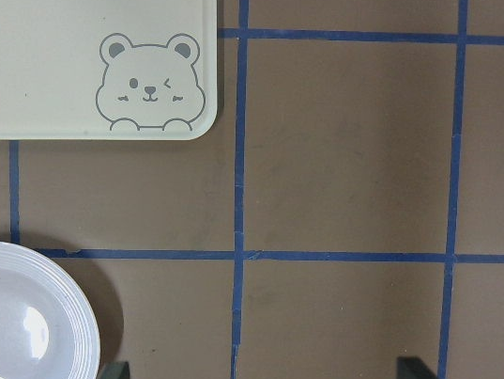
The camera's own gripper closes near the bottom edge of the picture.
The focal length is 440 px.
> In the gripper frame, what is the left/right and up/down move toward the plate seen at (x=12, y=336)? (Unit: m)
Left 0.251 m and down 0.115 m.
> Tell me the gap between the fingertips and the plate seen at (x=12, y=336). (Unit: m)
0.415 m.
